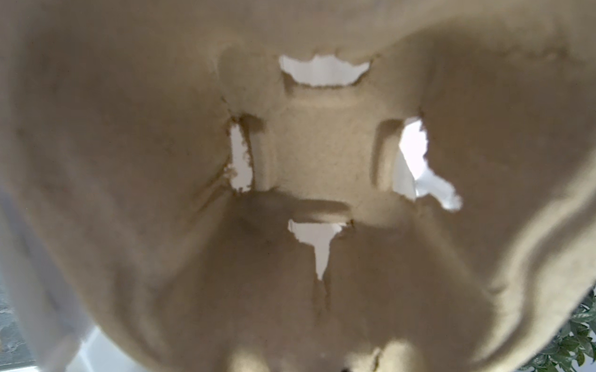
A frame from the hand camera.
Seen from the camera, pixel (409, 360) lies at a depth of 8.6 centimetres.
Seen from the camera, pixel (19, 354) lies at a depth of 31.4 centimetres.
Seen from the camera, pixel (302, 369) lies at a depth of 8.1 centimetres.
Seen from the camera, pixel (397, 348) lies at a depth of 8.6 centimetres.
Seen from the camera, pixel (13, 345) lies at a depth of 30.9 centimetres.
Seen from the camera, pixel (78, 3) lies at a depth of 5.3 centimetres.
